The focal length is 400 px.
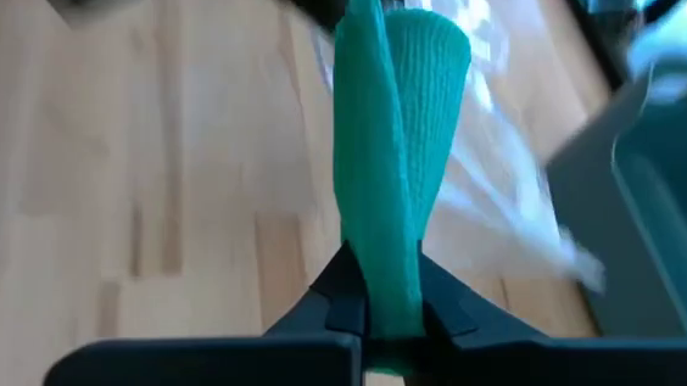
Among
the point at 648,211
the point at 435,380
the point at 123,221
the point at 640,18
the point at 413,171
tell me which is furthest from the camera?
the point at 640,18

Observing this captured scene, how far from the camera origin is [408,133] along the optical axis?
10.0 centimetres

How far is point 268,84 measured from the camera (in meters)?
0.302

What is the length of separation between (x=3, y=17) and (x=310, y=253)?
259mm

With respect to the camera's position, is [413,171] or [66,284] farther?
[66,284]

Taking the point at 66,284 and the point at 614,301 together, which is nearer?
the point at 66,284

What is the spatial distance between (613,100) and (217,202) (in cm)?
28.8

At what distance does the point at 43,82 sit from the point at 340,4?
223 millimetres

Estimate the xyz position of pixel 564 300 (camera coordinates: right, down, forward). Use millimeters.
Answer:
(170, 83, 304)

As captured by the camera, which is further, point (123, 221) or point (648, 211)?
point (648, 211)

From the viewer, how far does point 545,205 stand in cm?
33.7

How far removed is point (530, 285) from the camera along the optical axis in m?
0.299

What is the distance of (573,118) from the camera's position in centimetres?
39.7

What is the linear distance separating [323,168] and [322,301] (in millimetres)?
220

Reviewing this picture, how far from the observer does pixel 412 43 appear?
111 mm

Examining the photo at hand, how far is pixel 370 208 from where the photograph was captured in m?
0.088

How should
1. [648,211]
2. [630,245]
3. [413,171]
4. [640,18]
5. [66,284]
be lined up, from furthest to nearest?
[640,18], [648,211], [630,245], [66,284], [413,171]

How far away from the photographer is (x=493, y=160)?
0.340 metres

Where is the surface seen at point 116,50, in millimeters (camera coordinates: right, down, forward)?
(-161, -101, 275)

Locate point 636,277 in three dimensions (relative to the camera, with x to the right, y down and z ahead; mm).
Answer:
(192, 55, 258)

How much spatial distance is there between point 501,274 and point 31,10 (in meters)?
0.384

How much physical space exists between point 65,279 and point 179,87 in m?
0.143

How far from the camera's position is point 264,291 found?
0.785 ft
